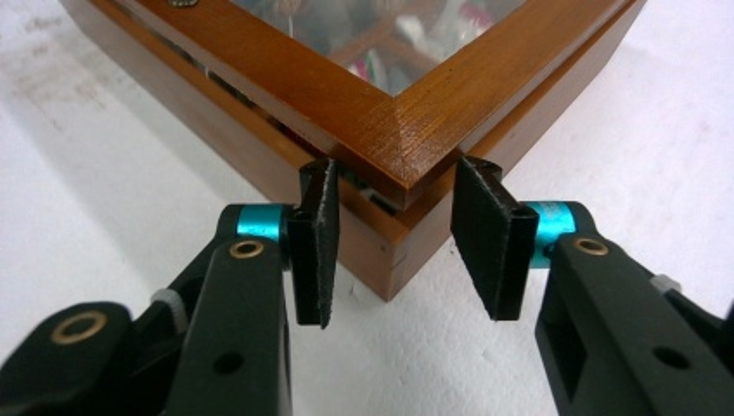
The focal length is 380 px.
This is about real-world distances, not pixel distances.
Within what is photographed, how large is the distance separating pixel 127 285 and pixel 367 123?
0.119 m

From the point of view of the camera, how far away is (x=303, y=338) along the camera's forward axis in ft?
0.446

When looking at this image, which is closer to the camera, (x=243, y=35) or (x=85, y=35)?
(x=243, y=35)

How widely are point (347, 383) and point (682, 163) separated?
184 mm

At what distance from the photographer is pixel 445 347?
134 millimetres

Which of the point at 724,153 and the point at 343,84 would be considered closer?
the point at 343,84

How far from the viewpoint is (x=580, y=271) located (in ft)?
0.221

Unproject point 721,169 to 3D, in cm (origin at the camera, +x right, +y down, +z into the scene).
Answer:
(16.7, -1.8, 17.7)

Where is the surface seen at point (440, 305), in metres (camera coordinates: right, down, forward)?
(0.028, 0.037, 0.142)

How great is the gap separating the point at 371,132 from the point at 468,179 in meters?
0.027

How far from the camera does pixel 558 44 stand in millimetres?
121

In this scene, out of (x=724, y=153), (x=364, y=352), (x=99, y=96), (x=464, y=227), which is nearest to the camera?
(x=464, y=227)

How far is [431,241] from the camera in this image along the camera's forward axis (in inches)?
4.93

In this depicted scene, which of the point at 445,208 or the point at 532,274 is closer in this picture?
the point at 445,208

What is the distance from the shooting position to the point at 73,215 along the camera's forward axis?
165 millimetres

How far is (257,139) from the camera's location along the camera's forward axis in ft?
0.366

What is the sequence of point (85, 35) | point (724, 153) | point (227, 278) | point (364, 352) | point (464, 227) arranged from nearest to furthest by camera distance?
point (227, 278), point (464, 227), point (364, 352), point (724, 153), point (85, 35)

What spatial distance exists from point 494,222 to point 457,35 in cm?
10.3

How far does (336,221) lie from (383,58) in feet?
0.254

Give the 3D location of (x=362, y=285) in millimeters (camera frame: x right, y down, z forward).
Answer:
(-2, 30, 147)

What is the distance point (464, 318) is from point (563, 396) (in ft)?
0.226

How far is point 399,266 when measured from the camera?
0.104 meters

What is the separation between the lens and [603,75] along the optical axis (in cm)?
21.3
